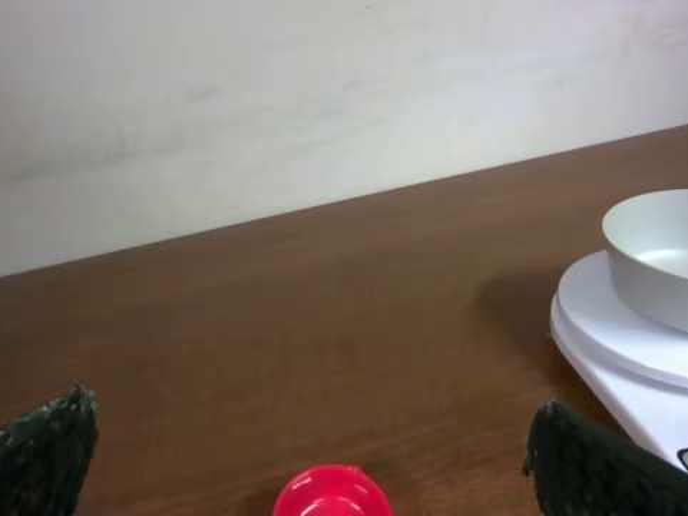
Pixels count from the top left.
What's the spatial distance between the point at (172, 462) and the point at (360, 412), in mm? 129 millimetres
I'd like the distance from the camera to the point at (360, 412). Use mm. 316 millimetres
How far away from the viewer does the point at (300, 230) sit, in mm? 577 millimetres
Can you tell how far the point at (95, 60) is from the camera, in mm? 509 millimetres
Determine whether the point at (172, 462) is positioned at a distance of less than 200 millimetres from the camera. no
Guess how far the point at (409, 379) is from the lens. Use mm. 336 millimetres
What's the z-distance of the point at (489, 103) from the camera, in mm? 613 millimetres
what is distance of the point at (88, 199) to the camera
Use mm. 575 millimetres
